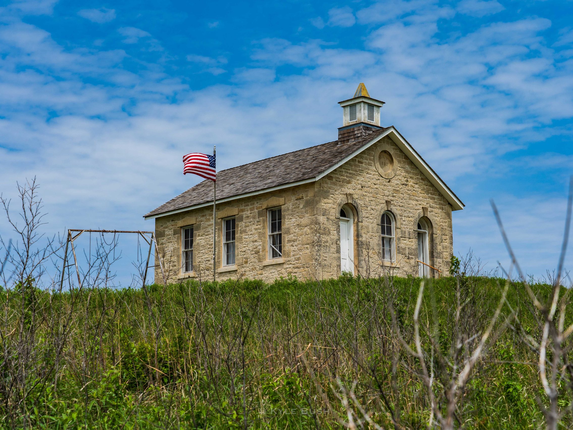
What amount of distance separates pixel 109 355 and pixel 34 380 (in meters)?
1.45

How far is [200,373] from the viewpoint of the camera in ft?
21.5

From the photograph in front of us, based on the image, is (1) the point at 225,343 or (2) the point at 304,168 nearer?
(1) the point at 225,343

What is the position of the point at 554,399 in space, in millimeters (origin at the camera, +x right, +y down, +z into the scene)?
(817, 564, 1727)

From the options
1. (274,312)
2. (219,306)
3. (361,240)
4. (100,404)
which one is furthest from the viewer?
(361,240)

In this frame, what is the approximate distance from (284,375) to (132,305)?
6.34 meters

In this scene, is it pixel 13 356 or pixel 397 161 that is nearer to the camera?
pixel 13 356

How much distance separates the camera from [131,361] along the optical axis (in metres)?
6.92

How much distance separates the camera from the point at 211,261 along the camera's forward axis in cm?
2021

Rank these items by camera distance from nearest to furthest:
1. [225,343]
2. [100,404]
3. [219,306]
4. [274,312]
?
[100,404], [225,343], [274,312], [219,306]

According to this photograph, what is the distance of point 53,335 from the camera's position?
254 inches

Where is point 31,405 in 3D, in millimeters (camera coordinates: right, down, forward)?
(-2631, 1970, 5929)

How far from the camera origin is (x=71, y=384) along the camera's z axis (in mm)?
6716

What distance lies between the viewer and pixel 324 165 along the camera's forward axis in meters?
17.6

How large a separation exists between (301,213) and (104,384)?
39.3ft

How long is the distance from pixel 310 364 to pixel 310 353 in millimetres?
457

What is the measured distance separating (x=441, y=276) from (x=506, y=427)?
14.3 m

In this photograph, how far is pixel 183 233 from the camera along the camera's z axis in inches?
850

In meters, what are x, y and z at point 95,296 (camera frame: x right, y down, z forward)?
(-3.93, 1.68, 11.81)

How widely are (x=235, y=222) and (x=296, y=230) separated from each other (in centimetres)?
298

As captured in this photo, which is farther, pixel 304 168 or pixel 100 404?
pixel 304 168

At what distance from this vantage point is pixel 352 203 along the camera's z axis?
59.4 ft

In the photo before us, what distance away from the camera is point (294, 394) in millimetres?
5730
